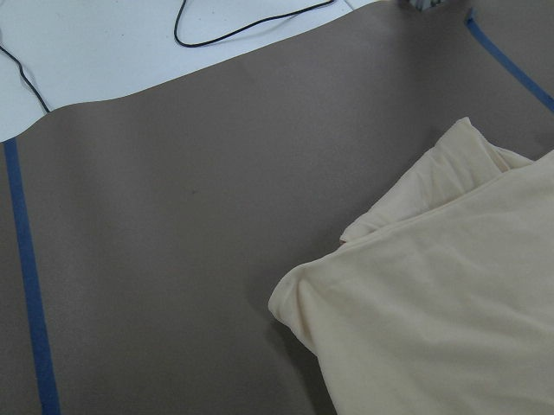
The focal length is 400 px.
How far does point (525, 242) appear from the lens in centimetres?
25.6

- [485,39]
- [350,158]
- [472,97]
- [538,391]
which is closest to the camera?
[538,391]

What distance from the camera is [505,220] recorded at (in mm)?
264

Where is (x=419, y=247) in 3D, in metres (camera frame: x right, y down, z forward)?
(0.089, 0.024, 0.253)

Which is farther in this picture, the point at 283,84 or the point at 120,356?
the point at 283,84

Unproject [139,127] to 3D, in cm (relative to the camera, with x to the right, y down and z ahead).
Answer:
(-11.0, -6.6, 32.3)

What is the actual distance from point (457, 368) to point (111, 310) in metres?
0.207

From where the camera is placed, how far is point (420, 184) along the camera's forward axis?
0.282m

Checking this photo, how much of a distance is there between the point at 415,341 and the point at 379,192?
0.335 feet

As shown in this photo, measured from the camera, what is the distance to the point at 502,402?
0.702 ft

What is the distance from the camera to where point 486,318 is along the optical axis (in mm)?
235

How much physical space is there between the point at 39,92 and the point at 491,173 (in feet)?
1.670

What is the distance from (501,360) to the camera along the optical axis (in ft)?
0.735

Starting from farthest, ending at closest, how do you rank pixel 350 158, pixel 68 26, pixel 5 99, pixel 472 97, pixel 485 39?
pixel 68 26 → pixel 5 99 → pixel 485 39 → pixel 472 97 → pixel 350 158

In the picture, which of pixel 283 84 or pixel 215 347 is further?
pixel 283 84

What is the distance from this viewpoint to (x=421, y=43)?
351 mm

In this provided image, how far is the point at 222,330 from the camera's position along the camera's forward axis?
242 millimetres

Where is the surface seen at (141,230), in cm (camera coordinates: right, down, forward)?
(-9.4, 1.4, 27.8)

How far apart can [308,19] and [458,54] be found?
0.842 ft

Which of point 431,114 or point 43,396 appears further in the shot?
point 431,114

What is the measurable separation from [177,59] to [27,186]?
11.05 inches

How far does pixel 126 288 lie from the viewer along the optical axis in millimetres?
258

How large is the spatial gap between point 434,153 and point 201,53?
0.347 m
